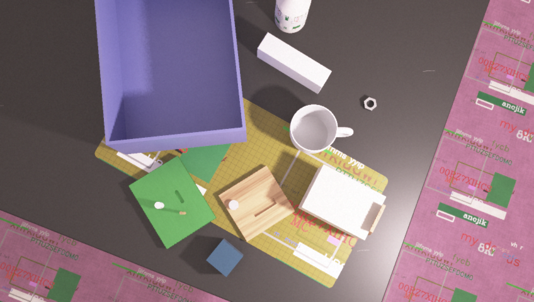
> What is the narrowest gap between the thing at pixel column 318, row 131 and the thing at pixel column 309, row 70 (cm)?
3
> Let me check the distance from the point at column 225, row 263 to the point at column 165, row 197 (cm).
14
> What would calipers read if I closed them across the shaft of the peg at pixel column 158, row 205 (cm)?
1
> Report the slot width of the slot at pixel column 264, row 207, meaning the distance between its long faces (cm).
1
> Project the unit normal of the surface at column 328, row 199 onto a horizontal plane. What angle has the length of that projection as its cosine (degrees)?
90
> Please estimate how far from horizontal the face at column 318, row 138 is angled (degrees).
0
